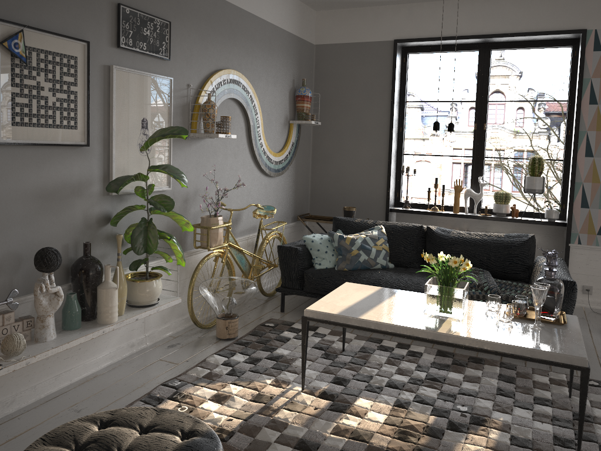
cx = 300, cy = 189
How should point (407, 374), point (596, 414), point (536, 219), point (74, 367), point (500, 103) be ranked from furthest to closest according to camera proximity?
1. point (500, 103)
2. point (536, 219)
3. point (407, 374)
4. point (74, 367)
5. point (596, 414)

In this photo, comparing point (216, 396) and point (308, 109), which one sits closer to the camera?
point (216, 396)

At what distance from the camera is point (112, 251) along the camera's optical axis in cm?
333

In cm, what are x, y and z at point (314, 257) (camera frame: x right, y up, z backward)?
(12, -58, -449)

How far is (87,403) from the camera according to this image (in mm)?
2831

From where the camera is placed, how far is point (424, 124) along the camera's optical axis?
36.0 meters

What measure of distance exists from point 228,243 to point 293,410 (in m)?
1.61

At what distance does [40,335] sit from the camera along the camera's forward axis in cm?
265

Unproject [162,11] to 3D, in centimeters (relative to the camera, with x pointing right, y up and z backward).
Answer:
(-96, 124, -360)

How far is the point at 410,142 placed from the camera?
36.5 m

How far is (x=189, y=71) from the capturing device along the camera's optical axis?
392 cm

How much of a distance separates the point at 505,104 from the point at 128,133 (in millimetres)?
34088

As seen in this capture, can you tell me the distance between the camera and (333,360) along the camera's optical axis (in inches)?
138

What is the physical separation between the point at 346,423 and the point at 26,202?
2.03 meters

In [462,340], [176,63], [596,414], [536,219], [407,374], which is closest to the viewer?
[462,340]

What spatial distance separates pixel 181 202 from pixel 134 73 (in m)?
1.04

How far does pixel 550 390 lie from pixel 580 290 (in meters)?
2.23

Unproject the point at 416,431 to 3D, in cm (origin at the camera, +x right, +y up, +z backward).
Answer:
(58, -122, -262)

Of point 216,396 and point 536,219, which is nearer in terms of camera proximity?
point 216,396

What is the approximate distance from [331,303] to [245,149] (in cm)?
207

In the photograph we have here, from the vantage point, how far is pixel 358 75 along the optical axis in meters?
5.82

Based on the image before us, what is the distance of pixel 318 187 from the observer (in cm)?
609
